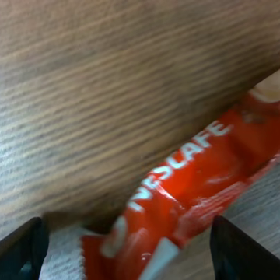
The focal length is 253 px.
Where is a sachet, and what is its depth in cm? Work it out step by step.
Location: (229, 156)
Edges: (207, 125), (255, 178)
Apparent size = √((255 − 207)² + (178 − 125)²) = 72 px
Real size ≈ 2.7 cm
Depth = focal length × real size / apparent size = 253 × 2.7 / 72 = 9.5 cm
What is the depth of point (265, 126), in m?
0.092
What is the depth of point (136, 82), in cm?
9.9
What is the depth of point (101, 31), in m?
0.096
